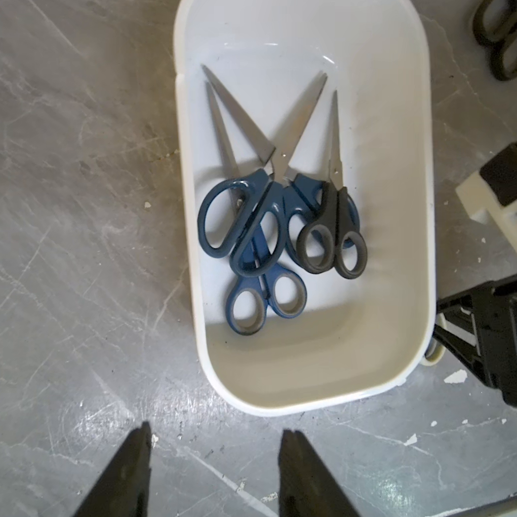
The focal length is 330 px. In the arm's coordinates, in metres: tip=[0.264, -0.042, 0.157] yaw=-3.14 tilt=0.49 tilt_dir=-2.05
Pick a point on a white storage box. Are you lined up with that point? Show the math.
White storage box: at (272, 28)
Going straight down, the gripper lands at: (160, 328)
Offset right in the picture ≈ 0.078 m
Offset up in the picture ≈ 0.199 m
Picture right, in the arm's axes = (cos(yaw), sin(yaw)) = (cos(-3.14), sin(-3.14)) = (-1.000, -0.002)
Picture up, in the arm's axes = (-sin(yaw), cos(yaw)) = (0.002, -1.000)
Move = offset right × picture right + offset up × picture up = 0.078 × (-1.000, -0.002) + 0.199 × (0.002, -1.000) = (-0.078, -0.199) m
New position = tip + move = (0.264, -0.042) + (-0.078, -0.199) = (0.186, -0.241) m
Distance to move = √((-0.078)² + (-0.199)²) = 0.214 m
Lined up (within 0.02 m)? 0.214 ≥ 0.02, so no
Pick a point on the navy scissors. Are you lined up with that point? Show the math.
Navy scissors: at (259, 286)
Going straight down, the gripper lands at: (160, 328)
Offset right in the picture ≈ 0.074 m
Offset up in the picture ≈ 0.028 m
Picture right, in the arm's axes = (cos(yaw), sin(yaw)) = (cos(-3.14), sin(-3.14)) = (-1.000, -0.002)
Picture up, in the arm's axes = (-sin(yaw), cos(yaw)) = (0.002, -1.000)
Move = offset right × picture right + offset up × picture up = 0.074 × (-1.000, -0.002) + 0.028 × (0.002, -1.000) = (-0.074, -0.028) m
New position = tip + move = (0.264, -0.042) + (-0.074, -0.028) = (0.190, -0.070) m
Distance to move = √((-0.074)² + (-0.028)²) = 0.079 m
Lined up (within 0.02 m)? 0.079 ≥ 0.02, so no
